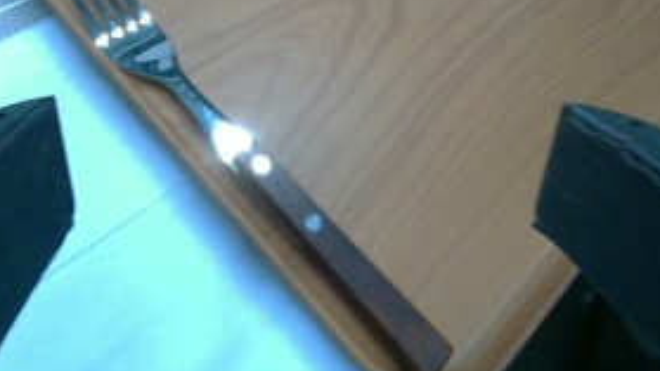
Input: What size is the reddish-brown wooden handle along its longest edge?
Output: close to 3.8 inches
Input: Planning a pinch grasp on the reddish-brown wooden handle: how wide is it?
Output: 0.5 inches, roughly.
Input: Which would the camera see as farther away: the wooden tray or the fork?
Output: The wooden tray lies farther out.
